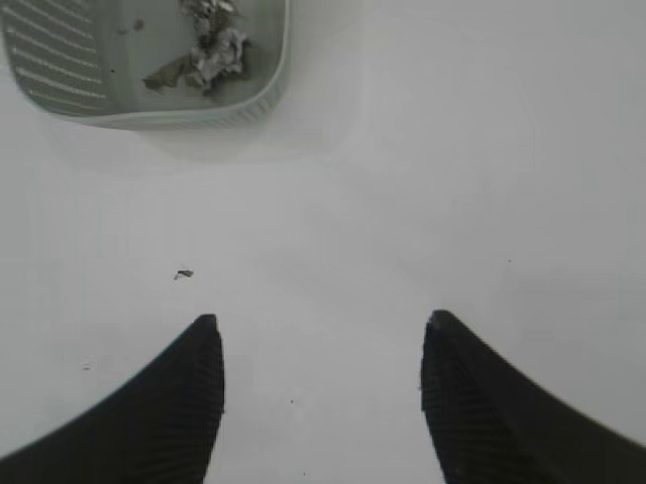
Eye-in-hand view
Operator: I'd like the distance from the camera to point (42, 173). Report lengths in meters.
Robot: 0.356
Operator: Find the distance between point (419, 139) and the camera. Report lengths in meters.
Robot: 0.354
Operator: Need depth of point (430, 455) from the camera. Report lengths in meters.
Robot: 0.352
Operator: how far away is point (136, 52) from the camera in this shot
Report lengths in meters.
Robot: 0.352
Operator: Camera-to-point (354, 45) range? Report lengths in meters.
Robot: 0.353
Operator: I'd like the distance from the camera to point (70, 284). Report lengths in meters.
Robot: 0.356
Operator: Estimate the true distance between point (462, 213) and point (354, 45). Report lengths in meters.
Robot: 0.142
